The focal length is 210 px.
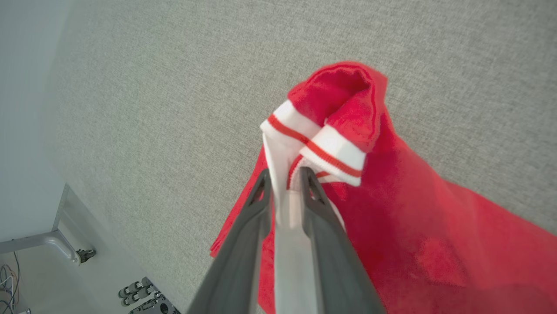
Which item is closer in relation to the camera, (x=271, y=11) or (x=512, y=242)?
(x=512, y=242)

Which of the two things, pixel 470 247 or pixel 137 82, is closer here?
pixel 470 247

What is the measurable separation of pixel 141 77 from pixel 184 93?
0.066 meters

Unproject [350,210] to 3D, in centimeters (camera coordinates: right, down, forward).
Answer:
(4.3, 3.2, 12.6)

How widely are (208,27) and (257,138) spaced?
11.5cm

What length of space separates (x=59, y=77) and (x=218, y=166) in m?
0.325

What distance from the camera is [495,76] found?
115 mm

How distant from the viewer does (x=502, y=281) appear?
0.102m

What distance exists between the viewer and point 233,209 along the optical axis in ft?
0.551

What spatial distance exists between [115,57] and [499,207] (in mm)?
359

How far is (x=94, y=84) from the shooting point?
256 mm

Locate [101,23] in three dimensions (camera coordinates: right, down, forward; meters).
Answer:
(-0.223, -0.167, 0.260)

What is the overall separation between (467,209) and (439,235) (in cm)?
2.0

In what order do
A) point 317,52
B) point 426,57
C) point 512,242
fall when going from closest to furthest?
point 512,242
point 426,57
point 317,52

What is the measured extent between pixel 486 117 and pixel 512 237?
0.064 meters

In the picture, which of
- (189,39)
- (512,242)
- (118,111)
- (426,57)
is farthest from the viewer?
(118,111)

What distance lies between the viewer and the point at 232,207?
0.559 feet

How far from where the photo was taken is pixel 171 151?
0.652ft

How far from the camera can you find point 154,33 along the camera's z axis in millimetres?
216

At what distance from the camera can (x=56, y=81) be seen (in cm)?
30.5

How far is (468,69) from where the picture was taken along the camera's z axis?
120mm

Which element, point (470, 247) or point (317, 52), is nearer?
point (470, 247)

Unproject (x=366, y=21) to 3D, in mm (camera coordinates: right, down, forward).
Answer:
(59, -90, 142)
